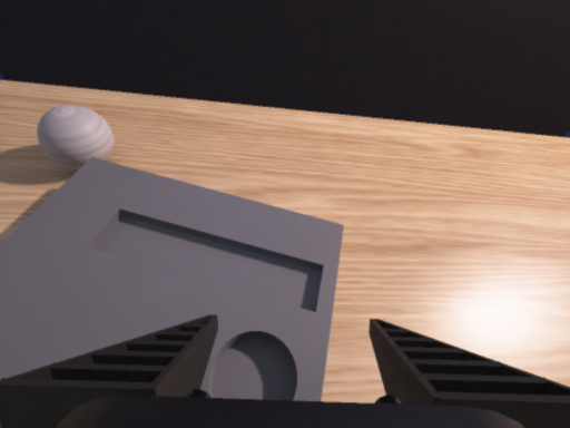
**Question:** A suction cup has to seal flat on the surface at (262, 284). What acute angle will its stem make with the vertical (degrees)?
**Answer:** 0

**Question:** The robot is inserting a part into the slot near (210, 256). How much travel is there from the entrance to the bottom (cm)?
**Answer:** 0.7

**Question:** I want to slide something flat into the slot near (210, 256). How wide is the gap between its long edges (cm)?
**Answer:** 2.7

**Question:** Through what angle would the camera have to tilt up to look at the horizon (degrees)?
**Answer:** 51

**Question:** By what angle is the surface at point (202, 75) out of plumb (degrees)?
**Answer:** 0

